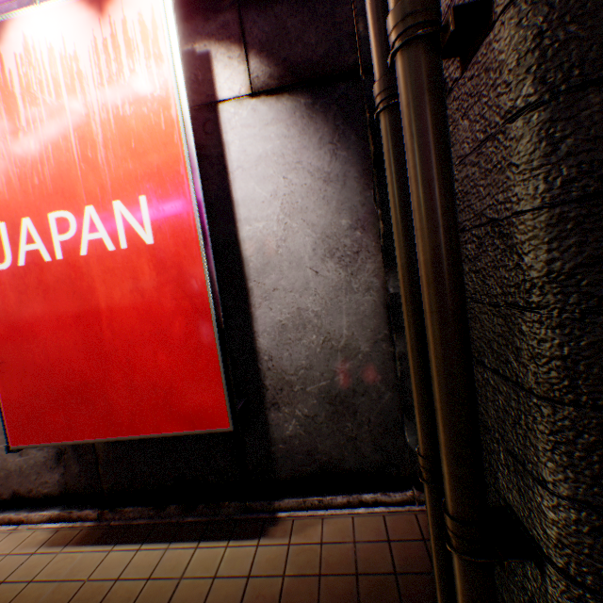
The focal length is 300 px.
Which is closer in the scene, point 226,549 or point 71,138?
point 71,138

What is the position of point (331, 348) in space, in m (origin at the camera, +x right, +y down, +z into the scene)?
(0.35, 0.55, 3.55)

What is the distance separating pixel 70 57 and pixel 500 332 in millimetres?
4314

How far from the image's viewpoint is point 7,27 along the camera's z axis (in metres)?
2.94

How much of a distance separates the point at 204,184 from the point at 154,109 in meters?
0.85

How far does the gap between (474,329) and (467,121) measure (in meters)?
1.16

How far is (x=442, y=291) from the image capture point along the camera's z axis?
1.45 metres

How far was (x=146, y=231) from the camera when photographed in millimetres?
2971

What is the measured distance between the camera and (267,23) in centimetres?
328

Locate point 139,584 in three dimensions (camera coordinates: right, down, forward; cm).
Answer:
(-159, 279, 297)

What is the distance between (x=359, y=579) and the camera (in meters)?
2.71

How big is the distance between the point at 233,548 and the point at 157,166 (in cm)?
401

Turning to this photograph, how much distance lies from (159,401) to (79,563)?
6.87 feet

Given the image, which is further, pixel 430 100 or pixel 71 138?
pixel 71 138

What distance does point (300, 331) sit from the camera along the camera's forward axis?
3.58 meters

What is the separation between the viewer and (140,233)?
298 centimetres

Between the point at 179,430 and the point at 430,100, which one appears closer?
the point at 430,100

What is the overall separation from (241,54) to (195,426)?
4.05 meters

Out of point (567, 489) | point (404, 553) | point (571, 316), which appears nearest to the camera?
point (571, 316)

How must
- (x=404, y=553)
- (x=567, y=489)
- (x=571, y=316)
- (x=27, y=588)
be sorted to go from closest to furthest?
(x=571, y=316), (x=567, y=489), (x=404, y=553), (x=27, y=588)

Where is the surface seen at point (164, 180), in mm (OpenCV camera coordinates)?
(-1321, -1167, 2906)

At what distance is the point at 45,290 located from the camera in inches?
124

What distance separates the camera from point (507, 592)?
188 centimetres
